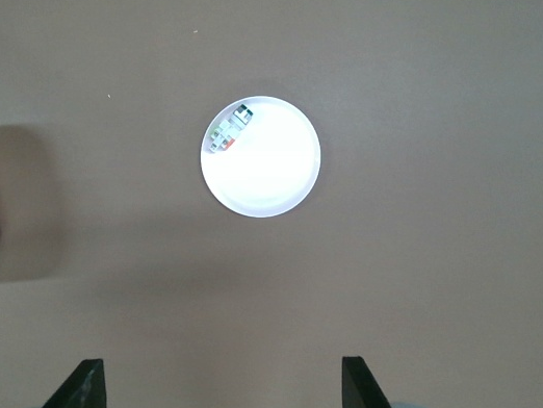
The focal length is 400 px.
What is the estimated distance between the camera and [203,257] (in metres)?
0.66

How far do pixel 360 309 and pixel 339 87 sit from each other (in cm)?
35.8

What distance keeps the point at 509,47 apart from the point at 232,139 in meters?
0.44

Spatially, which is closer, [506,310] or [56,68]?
[56,68]

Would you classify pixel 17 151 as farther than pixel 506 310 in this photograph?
No

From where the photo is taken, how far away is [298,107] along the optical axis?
631 mm

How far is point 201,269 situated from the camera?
65.9cm

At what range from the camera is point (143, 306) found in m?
0.67

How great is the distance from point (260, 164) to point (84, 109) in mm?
292

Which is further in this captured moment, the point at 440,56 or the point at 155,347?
the point at 155,347

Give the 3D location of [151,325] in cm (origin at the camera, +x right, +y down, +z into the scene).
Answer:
(-20.5, 20.7, 67.0)

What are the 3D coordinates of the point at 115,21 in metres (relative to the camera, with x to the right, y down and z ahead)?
(-0.239, -0.280, 0.612)

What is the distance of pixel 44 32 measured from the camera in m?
0.61

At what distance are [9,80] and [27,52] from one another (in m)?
0.05

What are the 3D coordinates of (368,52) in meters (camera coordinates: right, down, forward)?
(0.146, -0.228, 0.623)

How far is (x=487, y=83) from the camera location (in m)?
0.63

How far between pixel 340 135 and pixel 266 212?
166 millimetres

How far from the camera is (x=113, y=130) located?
631 millimetres

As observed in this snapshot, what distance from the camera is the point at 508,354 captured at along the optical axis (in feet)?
2.24

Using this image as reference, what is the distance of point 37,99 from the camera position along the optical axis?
62.4 cm

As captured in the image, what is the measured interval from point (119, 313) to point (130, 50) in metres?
0.43
